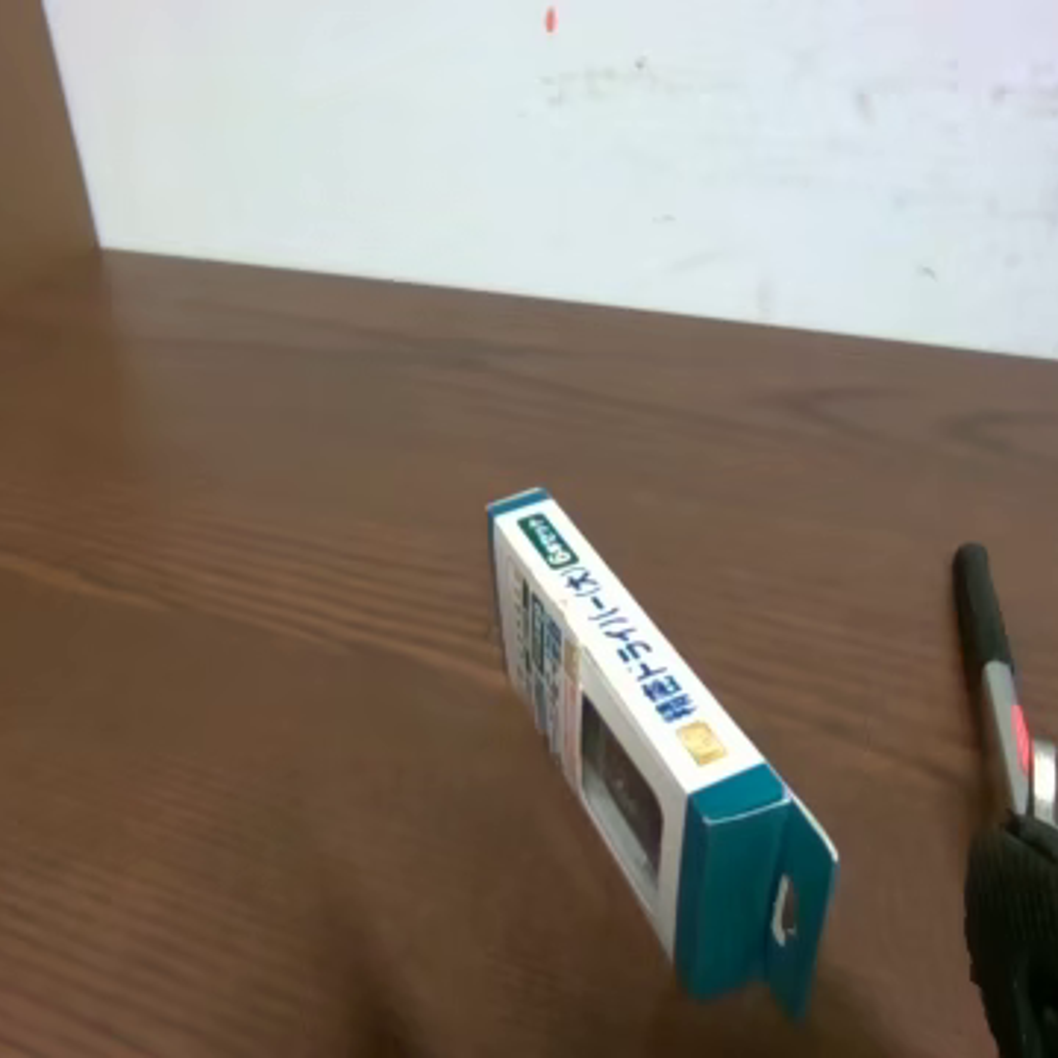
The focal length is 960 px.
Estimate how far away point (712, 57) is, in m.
0.53
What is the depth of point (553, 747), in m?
0.30
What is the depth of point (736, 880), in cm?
21.5
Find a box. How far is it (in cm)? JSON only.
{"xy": [718, 841], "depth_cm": 20.7}
